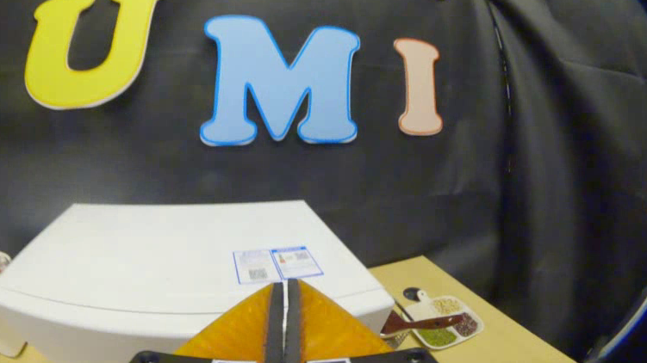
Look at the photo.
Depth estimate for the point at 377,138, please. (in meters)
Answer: Around 0.647 m.
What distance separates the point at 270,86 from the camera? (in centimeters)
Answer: Somewhere near 51.6 cm.
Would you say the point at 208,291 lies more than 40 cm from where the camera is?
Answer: no
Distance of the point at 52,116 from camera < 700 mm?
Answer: yes
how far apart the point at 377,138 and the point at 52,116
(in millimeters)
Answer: My estimate is 725 mm.
